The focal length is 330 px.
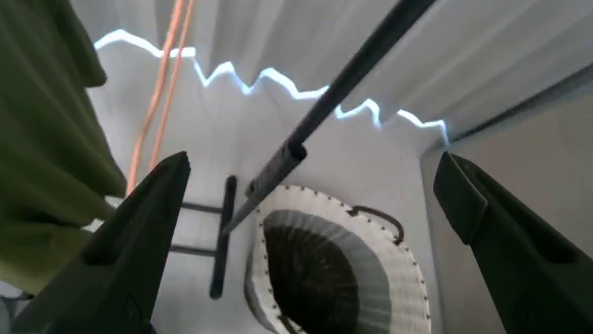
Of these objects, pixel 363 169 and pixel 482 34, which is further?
pixel 363 169

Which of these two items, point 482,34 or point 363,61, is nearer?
point 363,61

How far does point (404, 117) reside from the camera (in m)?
1.605

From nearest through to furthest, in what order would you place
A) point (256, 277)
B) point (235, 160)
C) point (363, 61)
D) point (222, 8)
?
point (363, 61), point (256, 277), point (222, 8), point (235, 160)

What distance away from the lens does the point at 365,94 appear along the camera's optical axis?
1411 millimetres

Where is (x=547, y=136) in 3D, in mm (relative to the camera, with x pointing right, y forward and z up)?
(838, 1101, 100)

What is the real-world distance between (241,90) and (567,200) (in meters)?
1.174

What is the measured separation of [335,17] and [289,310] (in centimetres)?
97.6

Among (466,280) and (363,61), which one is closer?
(363,61)

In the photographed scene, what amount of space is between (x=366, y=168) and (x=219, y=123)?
0.653 m

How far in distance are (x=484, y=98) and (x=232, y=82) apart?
1069 mm

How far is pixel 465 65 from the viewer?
1194 mm

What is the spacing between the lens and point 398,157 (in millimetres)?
1522

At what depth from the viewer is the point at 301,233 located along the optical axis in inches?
42.84

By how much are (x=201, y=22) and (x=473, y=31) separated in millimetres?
867

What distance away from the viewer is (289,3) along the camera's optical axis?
98.9cm

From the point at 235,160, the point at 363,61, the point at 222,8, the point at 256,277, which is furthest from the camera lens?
the point at 235,160

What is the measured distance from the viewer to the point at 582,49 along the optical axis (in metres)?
1.122

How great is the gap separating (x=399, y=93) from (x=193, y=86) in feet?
2.737

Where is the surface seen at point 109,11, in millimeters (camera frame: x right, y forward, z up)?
(-637, 1092, 528)

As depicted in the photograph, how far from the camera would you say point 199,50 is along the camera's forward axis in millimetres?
1230

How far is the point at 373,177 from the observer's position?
143.8 centimetres

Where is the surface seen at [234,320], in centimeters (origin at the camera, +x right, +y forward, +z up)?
(-20.3, 104.9, -49.8)
